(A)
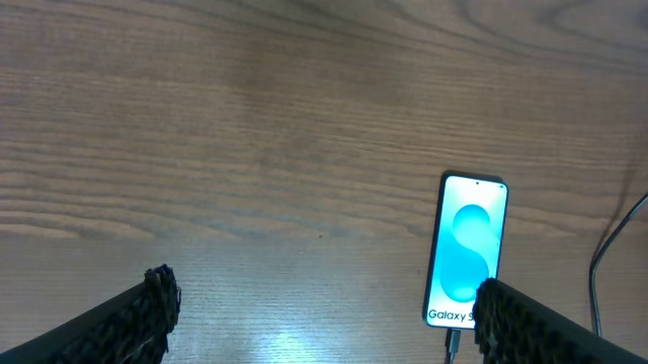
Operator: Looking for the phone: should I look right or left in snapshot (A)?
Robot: Right
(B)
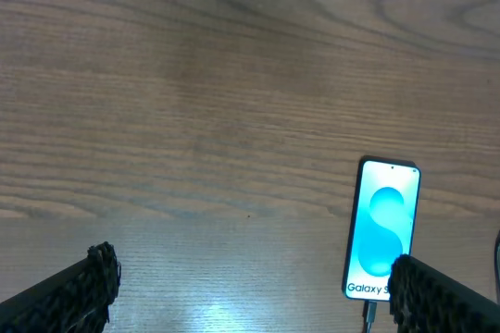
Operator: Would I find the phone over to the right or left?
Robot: Right
